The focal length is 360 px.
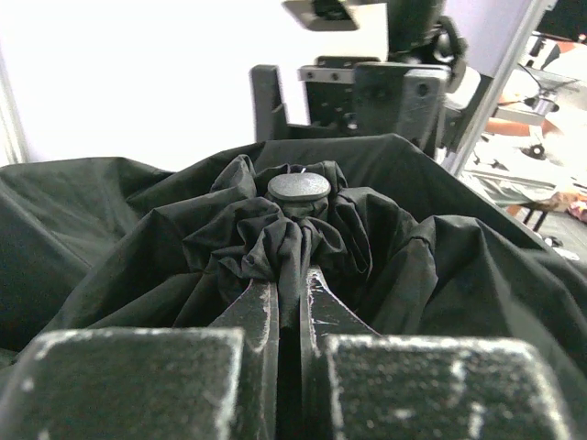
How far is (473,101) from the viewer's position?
552 mm

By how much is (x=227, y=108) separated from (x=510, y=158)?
109.3 cm

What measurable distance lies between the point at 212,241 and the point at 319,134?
182mm

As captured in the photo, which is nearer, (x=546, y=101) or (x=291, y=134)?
(x=291, y=134)

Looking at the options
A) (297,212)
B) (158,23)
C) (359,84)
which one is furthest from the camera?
(158,23)

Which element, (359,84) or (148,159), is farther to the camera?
(148,159)

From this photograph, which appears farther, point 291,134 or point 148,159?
point 148,159

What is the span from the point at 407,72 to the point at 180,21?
2.140 feet

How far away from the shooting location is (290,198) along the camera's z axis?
0.137m

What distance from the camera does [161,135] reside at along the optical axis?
0.849 meters

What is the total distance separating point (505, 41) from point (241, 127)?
22.86 inches

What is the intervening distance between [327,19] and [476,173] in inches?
49.09

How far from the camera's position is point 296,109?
820 millimetres

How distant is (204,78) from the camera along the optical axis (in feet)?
2.551

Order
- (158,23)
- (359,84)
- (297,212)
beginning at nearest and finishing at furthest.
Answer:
(297,212)
(359,84)
(158,23)

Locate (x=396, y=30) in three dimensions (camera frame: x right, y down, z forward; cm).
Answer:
(8.0, -15.3, 28.3)

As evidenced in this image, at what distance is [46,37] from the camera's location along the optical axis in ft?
2.390

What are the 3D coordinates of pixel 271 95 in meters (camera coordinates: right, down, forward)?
(-0.019, -0.098, 0.277)

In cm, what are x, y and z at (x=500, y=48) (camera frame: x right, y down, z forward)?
(41.2, -35.4, 71.7)

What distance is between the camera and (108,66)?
76.2 cm

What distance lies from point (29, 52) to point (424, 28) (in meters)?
0.831

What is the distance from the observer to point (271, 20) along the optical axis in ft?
2.338

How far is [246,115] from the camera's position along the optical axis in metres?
0.823
